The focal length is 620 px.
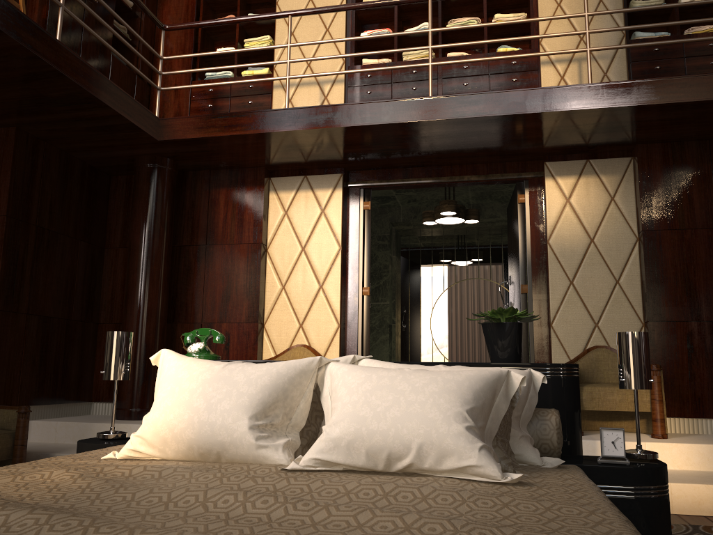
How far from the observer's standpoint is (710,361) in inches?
154

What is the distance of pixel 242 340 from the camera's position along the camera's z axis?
4.62 meters

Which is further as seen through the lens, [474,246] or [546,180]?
[474,246]

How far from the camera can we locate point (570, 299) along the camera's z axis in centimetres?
425

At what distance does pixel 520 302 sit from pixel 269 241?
1949 millimetres

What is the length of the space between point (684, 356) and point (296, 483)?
3.51 metres

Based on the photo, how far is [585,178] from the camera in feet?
14.3

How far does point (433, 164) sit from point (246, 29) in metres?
2.18

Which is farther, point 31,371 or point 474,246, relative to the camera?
point 474,246

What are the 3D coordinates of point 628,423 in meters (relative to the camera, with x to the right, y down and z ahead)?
(1.73, 0.99, 3.93)

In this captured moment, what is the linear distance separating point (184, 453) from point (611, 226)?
11.7ft

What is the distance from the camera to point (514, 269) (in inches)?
190

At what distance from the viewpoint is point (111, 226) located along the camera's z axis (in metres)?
5.03

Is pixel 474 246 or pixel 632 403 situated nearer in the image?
pixel 632 403

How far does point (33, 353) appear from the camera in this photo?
4198 mm

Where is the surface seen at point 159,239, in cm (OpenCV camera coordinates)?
(-145, -21, 455)

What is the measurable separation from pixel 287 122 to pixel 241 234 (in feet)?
3.45

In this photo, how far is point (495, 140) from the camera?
422 centimetres

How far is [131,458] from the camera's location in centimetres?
161

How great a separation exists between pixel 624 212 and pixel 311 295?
2306 millimetres

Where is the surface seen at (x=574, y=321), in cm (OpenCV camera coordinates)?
(149, 37, 422)

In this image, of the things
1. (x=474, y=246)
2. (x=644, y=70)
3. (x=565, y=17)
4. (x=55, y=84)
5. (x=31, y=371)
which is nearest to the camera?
(x=55, y=84)

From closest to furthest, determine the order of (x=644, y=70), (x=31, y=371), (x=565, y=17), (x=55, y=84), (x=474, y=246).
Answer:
(x=55, y=84) < (x=565, y=17) < (x=31, y=371) < (x=644, y=70) < (x=474, y=246)
